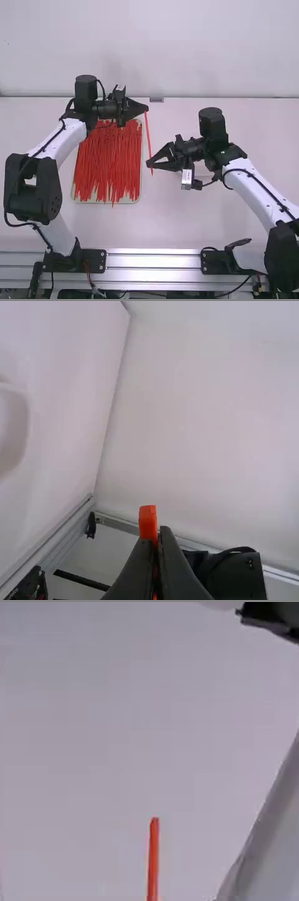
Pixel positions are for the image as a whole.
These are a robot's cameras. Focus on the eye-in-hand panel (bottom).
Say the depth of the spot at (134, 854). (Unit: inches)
It's 32.2 in away.
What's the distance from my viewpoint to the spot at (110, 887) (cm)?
About 82.6 cm from the camera.
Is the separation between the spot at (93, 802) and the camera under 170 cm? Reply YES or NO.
YES
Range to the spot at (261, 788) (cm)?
About 80.0 cm from the camera.
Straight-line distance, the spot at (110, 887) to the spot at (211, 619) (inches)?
About 17.7 in.
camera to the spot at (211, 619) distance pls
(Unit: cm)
The depth is 78.5 cm.
